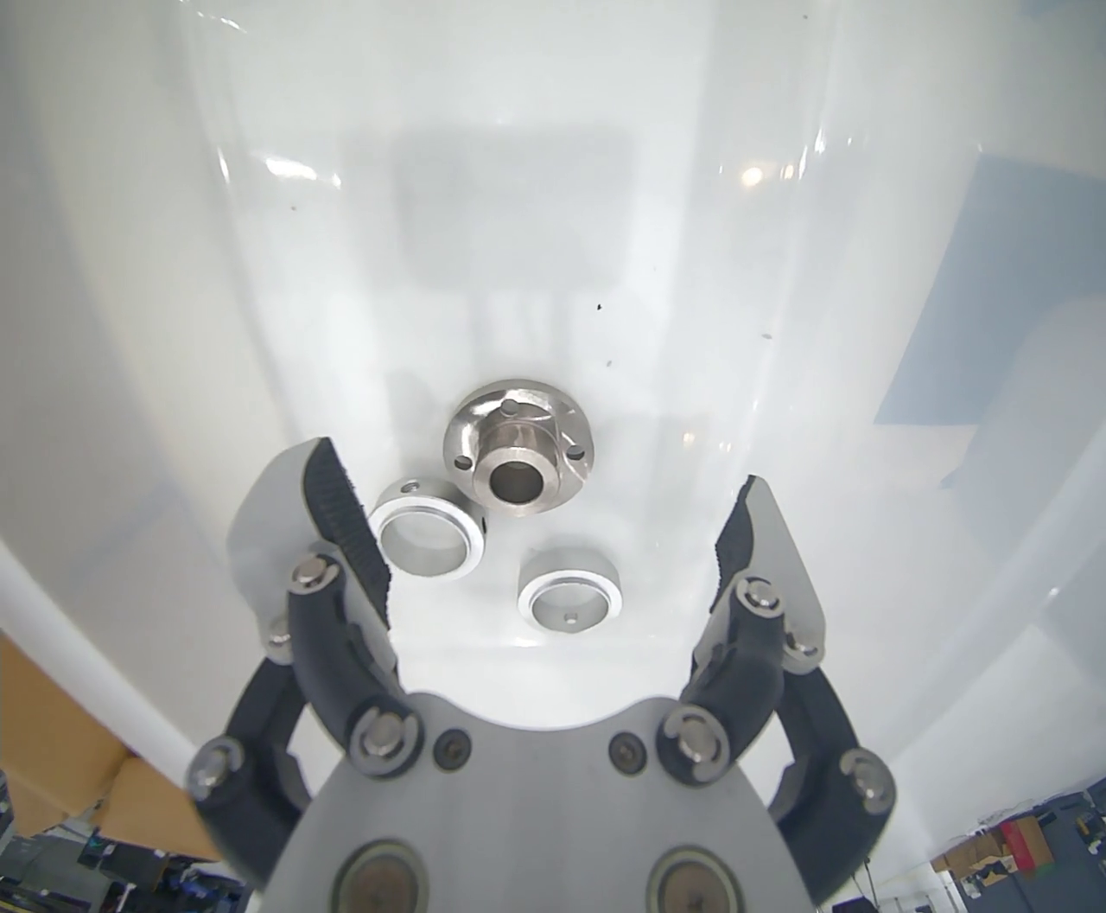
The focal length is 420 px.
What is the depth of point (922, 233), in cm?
11.9
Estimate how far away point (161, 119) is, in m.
0.10
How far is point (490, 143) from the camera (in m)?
0.11
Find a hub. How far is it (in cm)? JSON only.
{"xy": [518, 450], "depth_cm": 13.3}
